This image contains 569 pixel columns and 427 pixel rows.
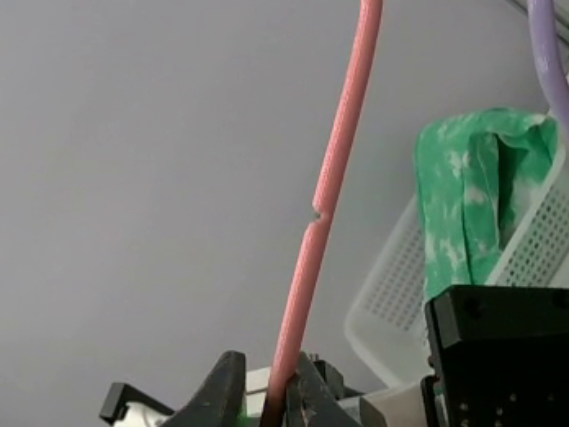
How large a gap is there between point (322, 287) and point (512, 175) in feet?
1.100

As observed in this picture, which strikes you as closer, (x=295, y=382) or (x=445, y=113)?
(x=295, y=382)

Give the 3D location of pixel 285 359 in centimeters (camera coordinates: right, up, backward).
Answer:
(0.0, -2.9, -12.7)

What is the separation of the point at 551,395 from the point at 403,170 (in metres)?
0.780

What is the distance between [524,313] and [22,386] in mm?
808

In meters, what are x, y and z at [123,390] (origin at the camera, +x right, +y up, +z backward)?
(-0.128, -0.140, -0.498)

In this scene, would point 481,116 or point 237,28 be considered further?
point 237,28

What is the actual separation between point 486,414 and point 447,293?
0.146ft

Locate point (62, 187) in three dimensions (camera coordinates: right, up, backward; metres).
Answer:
(-0.294, 0.034, -0.854)

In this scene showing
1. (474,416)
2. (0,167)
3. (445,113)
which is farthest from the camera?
(445,113)

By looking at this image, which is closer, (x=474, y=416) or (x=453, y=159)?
(x=474, y=416)

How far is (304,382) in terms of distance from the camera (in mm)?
115

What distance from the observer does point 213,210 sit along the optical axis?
3.005 feet

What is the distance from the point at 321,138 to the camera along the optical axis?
950mm

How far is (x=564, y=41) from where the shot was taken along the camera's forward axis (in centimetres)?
103.6

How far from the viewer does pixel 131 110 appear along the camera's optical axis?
2.852 ft

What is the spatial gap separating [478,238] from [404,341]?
0.243 m

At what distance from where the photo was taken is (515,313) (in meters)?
0.226

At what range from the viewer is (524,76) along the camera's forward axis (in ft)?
3.398

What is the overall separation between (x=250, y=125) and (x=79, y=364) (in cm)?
41.5

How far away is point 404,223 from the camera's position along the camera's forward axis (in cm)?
95.7

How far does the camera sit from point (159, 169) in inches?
34.96

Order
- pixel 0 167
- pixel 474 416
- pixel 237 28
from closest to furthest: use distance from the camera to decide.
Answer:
pixel 474 416 → pixel 0 167 → pixel 237 28
